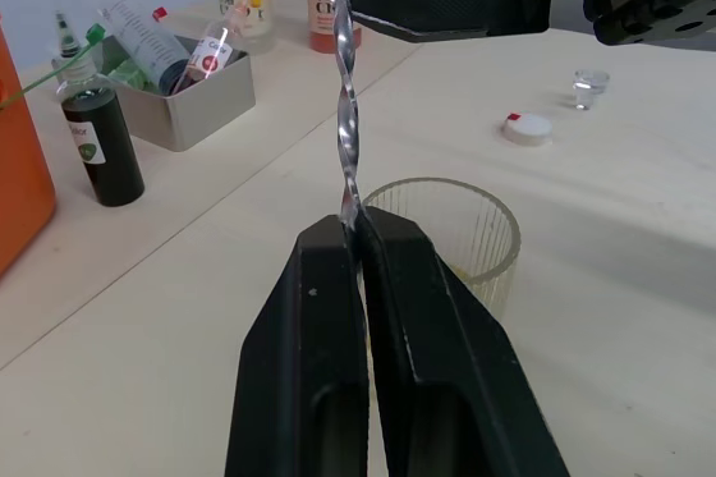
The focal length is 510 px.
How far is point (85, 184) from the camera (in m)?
0.416
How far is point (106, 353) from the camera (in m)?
0.276
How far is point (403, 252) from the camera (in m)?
0.074
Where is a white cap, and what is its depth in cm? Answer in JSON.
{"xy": [527, 129], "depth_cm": 41.9}
